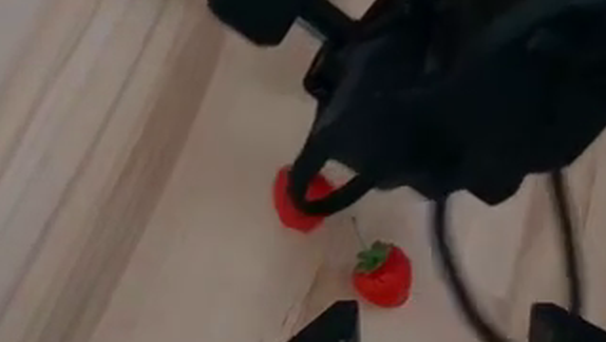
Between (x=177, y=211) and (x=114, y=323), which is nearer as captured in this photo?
(x=114, y=323)

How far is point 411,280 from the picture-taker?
388 mm

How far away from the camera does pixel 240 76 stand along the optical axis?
17.74 inches

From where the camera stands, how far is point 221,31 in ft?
1.51

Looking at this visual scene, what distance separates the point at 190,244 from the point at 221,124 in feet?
0.28

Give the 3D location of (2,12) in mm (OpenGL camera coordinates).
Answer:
(-191, 101, -438)

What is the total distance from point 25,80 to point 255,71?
145 mm

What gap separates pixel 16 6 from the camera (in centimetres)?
44.1

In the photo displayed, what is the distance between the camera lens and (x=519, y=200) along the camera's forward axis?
452 millimetres

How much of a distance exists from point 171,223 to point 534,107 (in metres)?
0.26

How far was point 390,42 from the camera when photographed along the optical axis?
281mm

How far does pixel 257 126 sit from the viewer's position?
1.439 ft

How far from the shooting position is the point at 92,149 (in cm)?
41.4

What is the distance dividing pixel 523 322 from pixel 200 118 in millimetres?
266

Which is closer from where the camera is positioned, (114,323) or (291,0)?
(291,0)

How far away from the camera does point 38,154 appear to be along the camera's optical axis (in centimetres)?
40.7

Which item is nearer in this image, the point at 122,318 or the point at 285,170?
the point at 122,318

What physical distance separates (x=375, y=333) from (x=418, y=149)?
180 millimetres

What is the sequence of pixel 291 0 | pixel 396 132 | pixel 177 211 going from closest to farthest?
1. pixel 396 132
2. pixel 291 0
3. pixel 177 211

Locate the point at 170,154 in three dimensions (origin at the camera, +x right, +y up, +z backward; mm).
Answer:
(-85, 9, -421)

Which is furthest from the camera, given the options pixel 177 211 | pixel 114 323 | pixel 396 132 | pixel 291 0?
pixel 177 211

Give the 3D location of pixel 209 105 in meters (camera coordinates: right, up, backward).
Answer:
(-0.062, 0.044, -0.439)

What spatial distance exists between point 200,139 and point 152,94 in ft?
0.14
